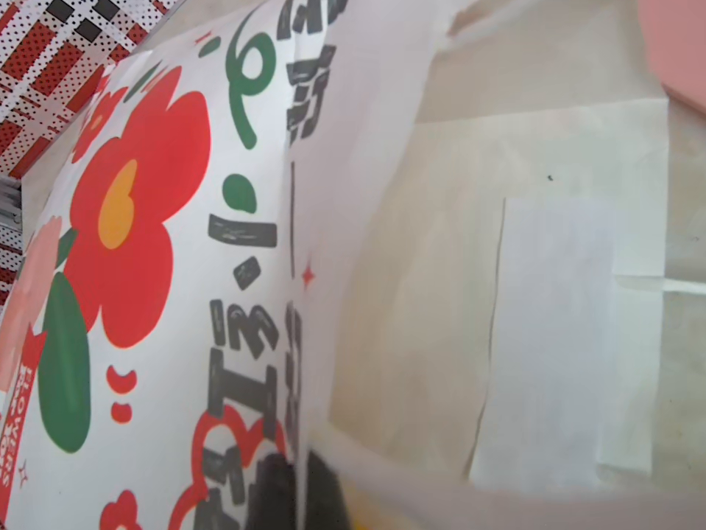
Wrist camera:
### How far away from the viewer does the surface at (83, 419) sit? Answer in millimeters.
146 mm

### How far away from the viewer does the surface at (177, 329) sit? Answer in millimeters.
131 mm

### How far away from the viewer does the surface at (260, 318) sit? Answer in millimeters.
116 mm

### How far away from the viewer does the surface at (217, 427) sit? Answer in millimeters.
119 mm

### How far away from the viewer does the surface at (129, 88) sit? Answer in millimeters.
177 mm

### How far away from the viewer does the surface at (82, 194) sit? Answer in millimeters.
171 mm

